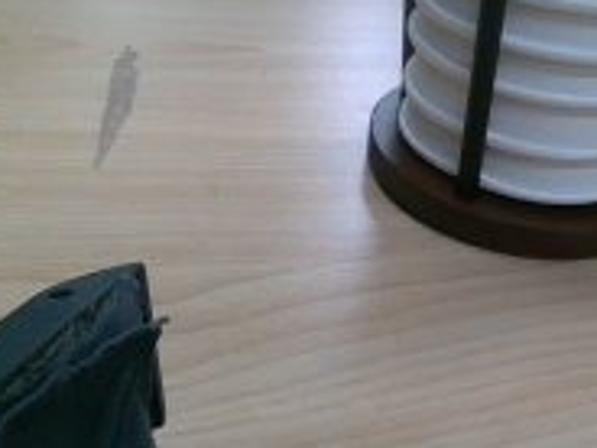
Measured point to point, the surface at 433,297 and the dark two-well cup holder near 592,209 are 6.1 cm apart.
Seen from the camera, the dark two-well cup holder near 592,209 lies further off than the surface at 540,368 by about 3.8 cm.
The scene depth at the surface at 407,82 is 22.4 cm.
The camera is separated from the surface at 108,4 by 35.3 cm.
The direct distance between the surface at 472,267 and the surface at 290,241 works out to 5.3 cm.
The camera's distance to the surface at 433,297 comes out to 19.0 cm.
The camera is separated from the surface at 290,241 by 20.9 cm.
